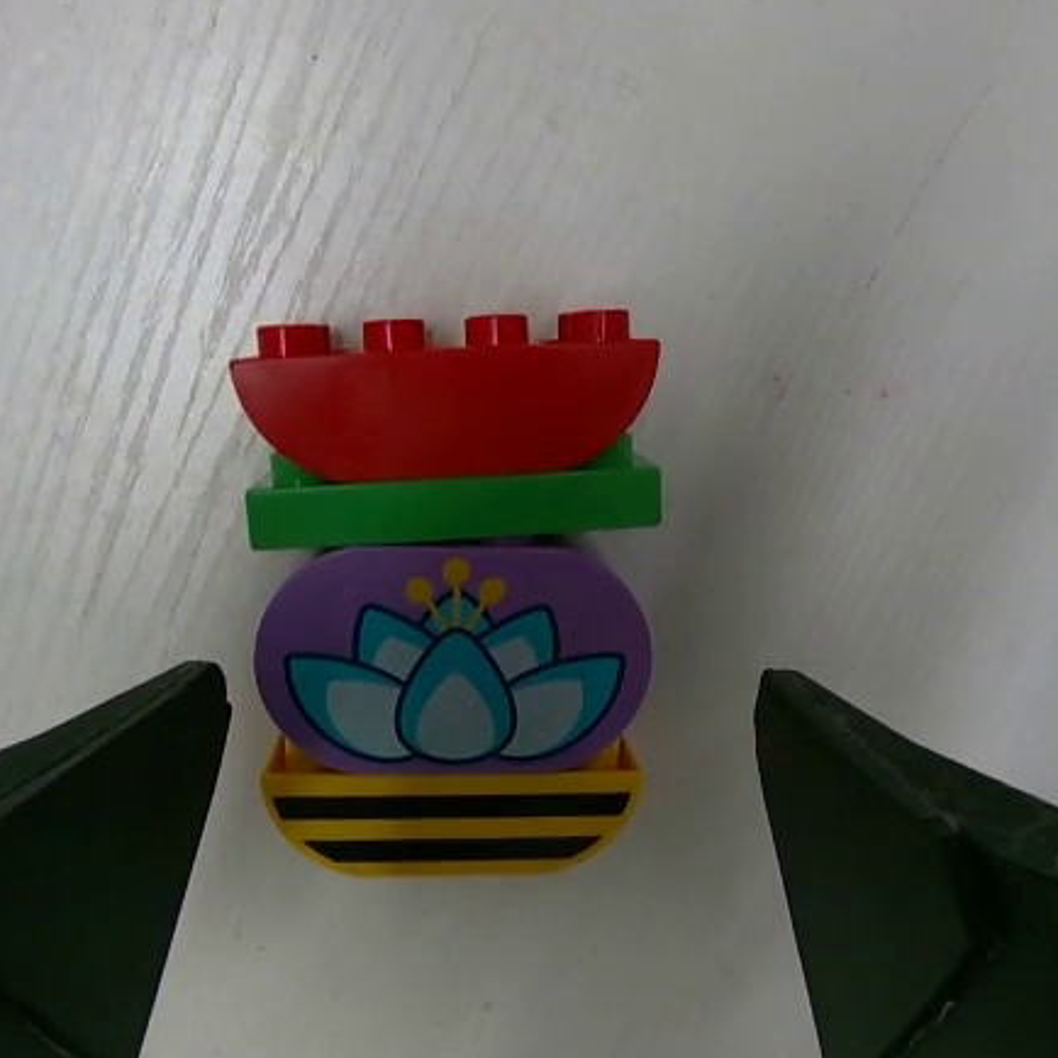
**The red curved brick @ (444, 403), length end to end? Round it.**
6cm

**Say the depth of the table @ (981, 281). Round it.**
18cm

**What's the range from the camera to the thin green plate? Round it.**
15cm

**What depth would a depth sensor at the camera report for the yellow striped brick @ (454, 822)? Round it.**
16cm

